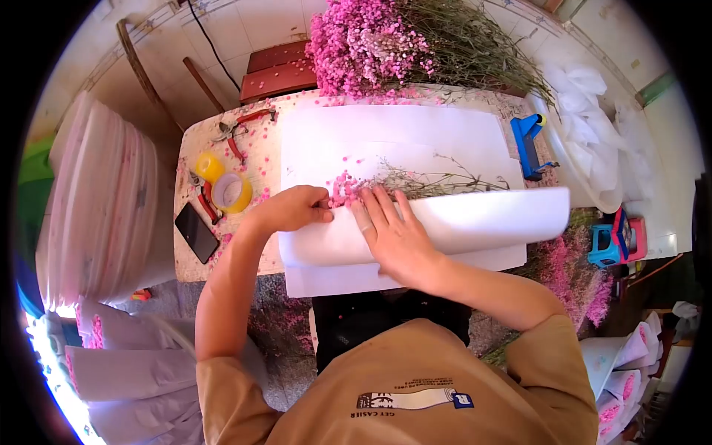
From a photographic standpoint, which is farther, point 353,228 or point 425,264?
point 353,228

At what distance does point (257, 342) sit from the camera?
101.5cm

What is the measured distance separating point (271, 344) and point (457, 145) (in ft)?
3.905

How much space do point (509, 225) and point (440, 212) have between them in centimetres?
12.0

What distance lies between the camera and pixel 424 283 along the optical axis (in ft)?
1.002

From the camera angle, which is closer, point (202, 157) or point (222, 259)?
point (222, 259)

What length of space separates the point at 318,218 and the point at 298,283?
169 millimetres

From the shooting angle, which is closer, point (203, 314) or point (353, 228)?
point (203, 314)

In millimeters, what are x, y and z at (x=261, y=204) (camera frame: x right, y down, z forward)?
(-144, -38, 299)

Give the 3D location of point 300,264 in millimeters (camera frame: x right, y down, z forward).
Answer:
(-107, 55, 375)

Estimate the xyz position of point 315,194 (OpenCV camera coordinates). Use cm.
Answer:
(-7.5, -5.8, 35.2)

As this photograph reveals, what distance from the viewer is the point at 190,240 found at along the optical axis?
2.366 feet

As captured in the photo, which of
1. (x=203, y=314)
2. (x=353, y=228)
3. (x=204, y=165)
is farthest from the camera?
(x=204, y=165)

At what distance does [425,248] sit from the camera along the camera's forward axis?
1.008ft

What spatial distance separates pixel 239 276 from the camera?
26.7 centimetres

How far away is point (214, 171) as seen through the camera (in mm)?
446

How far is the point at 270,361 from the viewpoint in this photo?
1.009 metres

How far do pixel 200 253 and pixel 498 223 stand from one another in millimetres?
991

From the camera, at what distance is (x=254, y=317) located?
39.83 inches

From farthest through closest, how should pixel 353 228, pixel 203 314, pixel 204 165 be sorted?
pixel 204 165
pixel 353 228
pixel 203 314

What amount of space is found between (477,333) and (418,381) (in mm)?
1115

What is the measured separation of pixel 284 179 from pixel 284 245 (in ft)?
0.621

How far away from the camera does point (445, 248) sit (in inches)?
13.02
